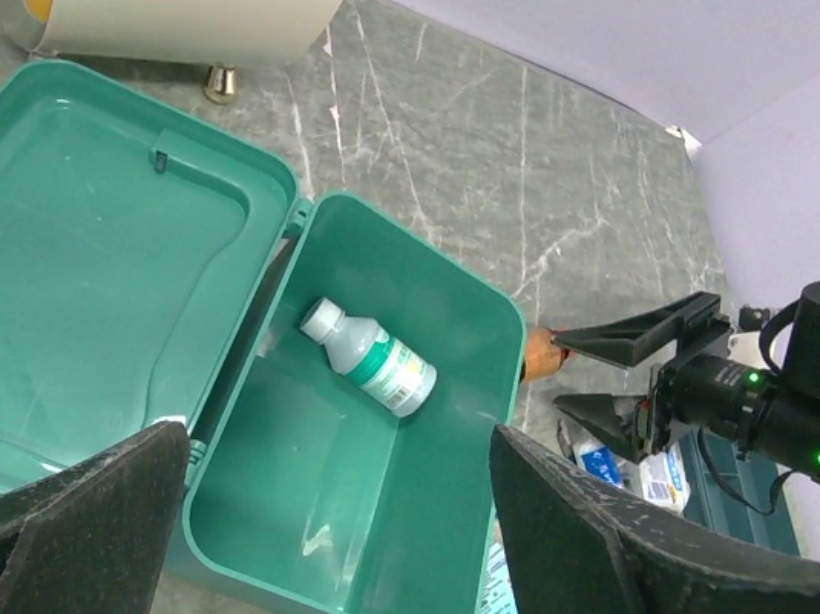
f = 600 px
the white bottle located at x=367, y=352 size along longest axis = 10.0 cm
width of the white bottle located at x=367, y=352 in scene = 4.2 cm
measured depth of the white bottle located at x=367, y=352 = 41.2 cm
